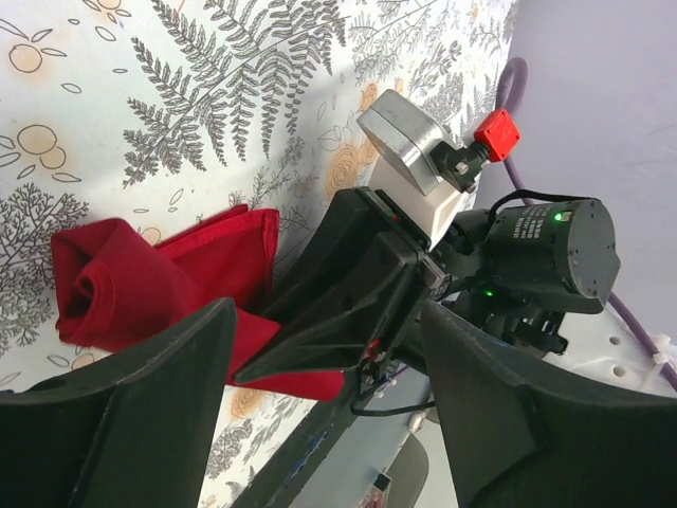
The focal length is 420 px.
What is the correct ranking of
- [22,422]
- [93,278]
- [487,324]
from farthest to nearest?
[487,324] → [93,278] → [22,422]

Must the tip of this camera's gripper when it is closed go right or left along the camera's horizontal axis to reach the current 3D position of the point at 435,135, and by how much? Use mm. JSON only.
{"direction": "right", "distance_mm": 49}

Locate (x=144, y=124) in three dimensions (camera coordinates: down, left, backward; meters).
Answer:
(-0.052, 0.073, -0.162)

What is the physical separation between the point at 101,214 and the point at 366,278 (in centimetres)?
12.8

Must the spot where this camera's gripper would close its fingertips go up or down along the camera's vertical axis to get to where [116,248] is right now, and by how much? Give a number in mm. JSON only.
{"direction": "up", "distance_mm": 21}

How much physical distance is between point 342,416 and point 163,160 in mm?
412

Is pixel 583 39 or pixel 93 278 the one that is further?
pixel 583 39

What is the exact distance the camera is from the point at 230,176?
8.25 inches

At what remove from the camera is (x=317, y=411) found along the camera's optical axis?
43.2 centimetres

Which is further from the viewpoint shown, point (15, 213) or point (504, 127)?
point (504, 127)

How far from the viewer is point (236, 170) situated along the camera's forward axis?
0.695ft

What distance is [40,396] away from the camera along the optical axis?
6.0 centimetres

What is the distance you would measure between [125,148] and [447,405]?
5.76 inches

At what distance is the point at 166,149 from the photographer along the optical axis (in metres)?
0.174

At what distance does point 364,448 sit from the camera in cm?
66.5

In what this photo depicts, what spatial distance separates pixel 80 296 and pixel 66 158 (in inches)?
1.92

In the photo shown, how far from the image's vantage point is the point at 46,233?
14.6cm

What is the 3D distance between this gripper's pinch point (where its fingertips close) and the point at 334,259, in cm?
9.5

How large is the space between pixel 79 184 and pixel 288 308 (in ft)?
0.438

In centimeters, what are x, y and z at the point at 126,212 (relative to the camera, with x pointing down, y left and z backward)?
(-1.9, 8.4, -16.9)

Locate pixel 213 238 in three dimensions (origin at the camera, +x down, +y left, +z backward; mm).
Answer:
(-10, 60, -212)

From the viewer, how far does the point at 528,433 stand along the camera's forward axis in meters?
0.068

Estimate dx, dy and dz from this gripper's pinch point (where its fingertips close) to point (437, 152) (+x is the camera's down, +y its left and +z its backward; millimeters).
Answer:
(-66, -50, -39)

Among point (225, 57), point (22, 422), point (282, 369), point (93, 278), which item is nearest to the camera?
point (22, 422)

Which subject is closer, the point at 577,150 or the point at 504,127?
the point at 504,127

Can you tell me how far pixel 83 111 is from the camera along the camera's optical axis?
0.465 feet

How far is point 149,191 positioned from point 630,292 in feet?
2.321
